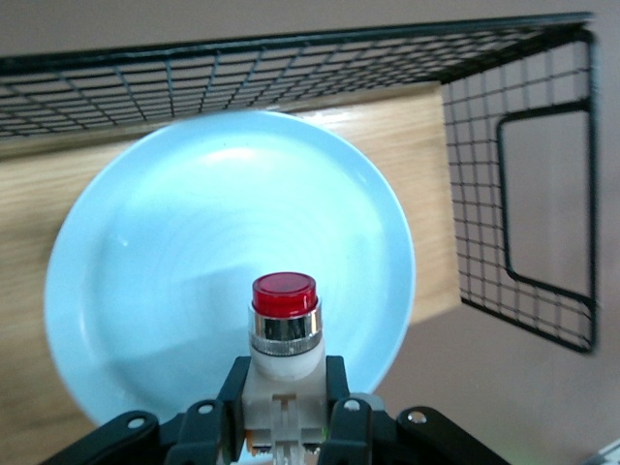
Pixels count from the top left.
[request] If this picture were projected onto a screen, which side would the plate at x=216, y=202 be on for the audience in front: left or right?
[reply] left
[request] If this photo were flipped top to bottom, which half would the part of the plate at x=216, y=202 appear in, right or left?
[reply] left
